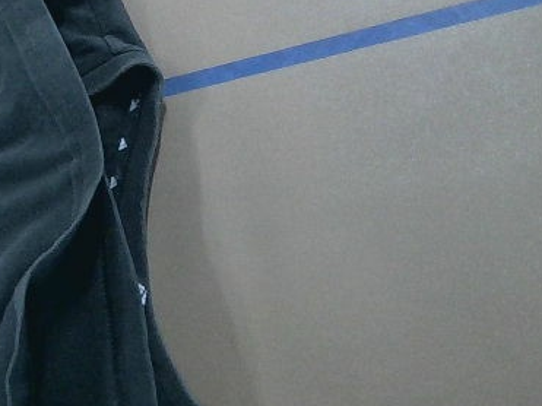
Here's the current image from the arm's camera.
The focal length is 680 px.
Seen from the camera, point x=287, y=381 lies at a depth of 28 cm.
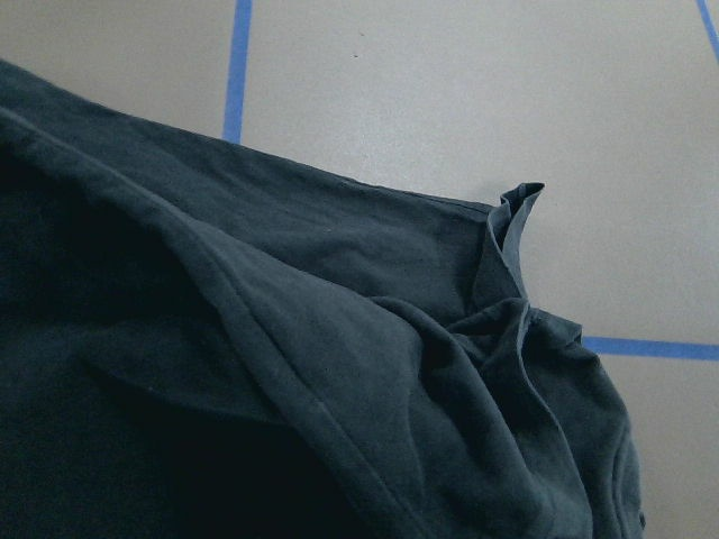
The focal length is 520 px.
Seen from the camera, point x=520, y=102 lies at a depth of 38 cm.
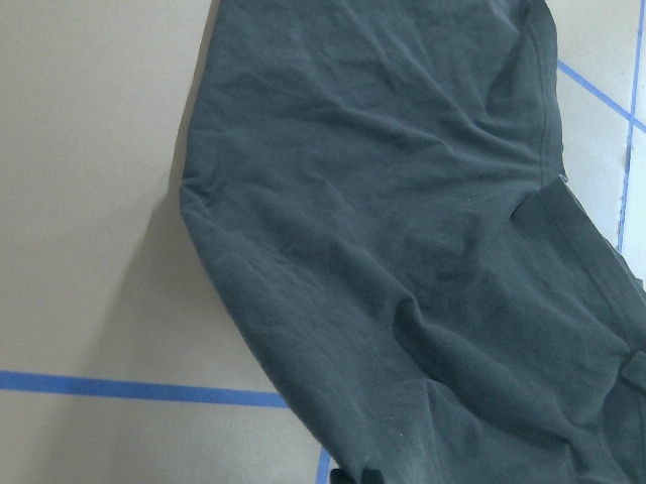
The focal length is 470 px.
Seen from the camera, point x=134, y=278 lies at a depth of 29 cm.
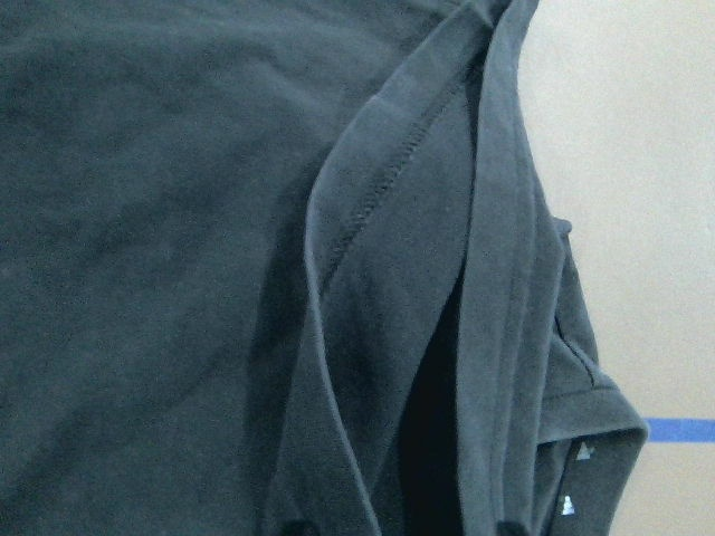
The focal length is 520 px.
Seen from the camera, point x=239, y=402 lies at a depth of 16 cm.
